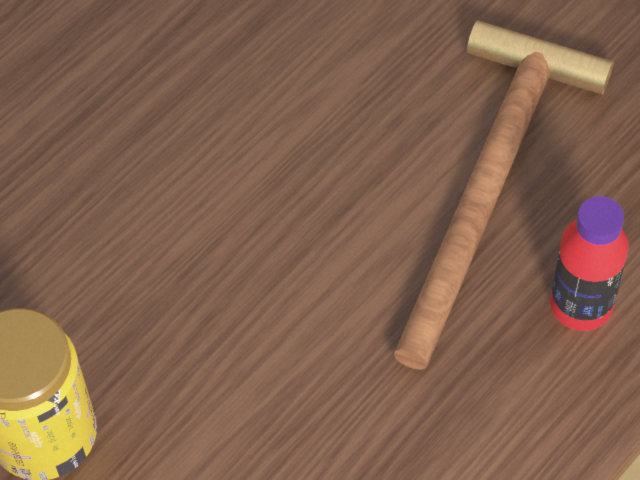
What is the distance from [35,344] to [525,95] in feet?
1.422

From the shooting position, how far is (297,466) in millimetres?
1181

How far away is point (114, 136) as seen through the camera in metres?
1.326

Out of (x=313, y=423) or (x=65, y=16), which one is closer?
(x=313, y=423)

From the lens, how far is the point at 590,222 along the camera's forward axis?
1139mm

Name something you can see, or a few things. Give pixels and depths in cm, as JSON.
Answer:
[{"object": "hammer", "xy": [491, 169], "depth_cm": 127.3}]

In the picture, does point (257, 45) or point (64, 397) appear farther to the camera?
point (257, 45)

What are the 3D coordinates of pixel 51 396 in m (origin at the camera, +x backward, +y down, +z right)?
(-1.090, 0.099, -0.169)

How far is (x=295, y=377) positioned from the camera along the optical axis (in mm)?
1216

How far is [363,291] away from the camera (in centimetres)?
125.1

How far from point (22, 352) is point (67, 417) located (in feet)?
0.186

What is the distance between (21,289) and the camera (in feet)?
4.125

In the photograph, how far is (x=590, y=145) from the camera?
131.3 cm

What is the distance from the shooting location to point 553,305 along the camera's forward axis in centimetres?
123.2

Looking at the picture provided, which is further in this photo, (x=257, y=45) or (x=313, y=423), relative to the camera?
(x=257, y=45)

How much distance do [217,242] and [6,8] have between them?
284 mm

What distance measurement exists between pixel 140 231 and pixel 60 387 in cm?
21.4

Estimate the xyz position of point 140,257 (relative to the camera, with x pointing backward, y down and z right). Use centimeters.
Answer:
(-126.9, 1.3, -13.2)
